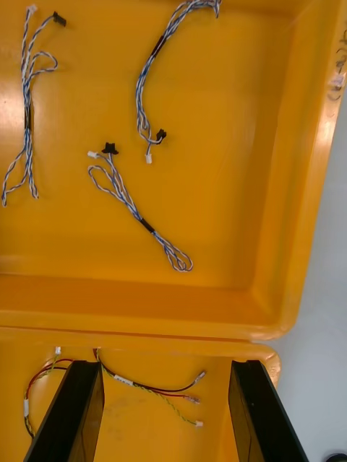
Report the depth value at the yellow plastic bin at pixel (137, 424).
346 millimeters
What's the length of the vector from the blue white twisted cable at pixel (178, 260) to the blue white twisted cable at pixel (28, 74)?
226 millimeters
